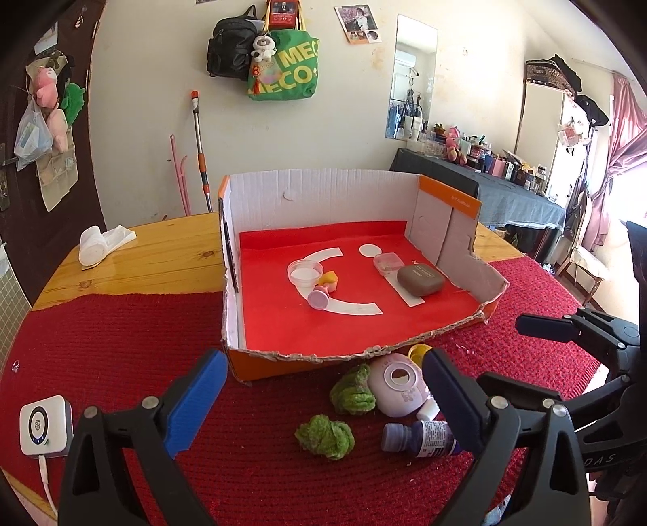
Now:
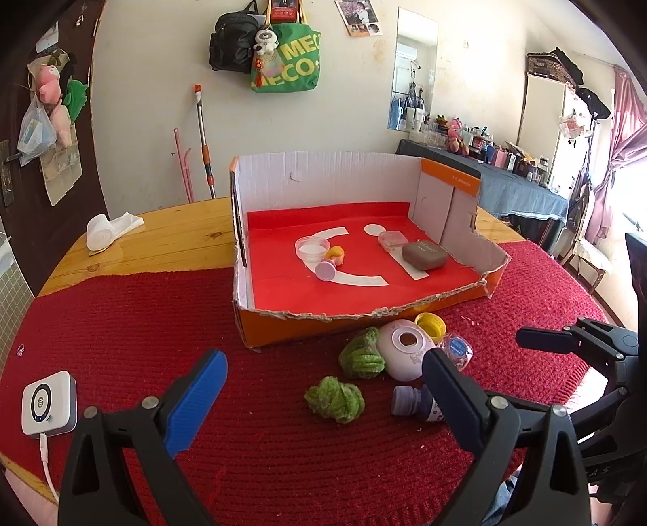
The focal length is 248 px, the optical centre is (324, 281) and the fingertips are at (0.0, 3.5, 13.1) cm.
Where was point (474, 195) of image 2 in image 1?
[474, 217]
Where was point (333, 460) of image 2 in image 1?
[323, 494]
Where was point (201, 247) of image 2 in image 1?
[193, 267]
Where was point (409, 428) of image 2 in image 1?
[398, 463]
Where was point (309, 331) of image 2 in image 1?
[300, 369]
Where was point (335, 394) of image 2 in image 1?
[325, 434]
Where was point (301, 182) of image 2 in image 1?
[294, 201]
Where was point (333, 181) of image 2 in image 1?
[328, 199]
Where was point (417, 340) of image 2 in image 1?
[410, 377]
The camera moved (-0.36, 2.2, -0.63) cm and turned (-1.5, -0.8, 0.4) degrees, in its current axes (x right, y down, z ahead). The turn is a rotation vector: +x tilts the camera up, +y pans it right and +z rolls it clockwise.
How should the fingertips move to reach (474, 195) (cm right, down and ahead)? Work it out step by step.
Same point in image 1: (474, 217)
Lens distortion: too large to triangulate
Estimated depth ≈ 24.9 cm
Right of the camera ≈ 18.4 cm
Down from the camera ≈ -10.4 cm
Offset = (right, down, depth) - fingertips = (18.4, -10.4, 24.9) - (0.0, 3.5, 13.1) = (18.4, -13.9, 11.8) cm
Between the fingers? no
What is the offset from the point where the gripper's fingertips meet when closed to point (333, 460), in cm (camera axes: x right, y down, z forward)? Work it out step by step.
Same point in image 1: (323, 494)
Lens distortion: too large to triangulate
Estimated depth ≈ 12.6 cm
Right of the camera ≈ 0.6 cm
Down from the camera ≈ 11.2 cm
Offset = (right, down, depth) - fingertips = (0.6, 11.2, 12.6) - (0.0, 3.5, 13.1) = (0.6, 7.7, -0.5) cm
Between the fingers? no
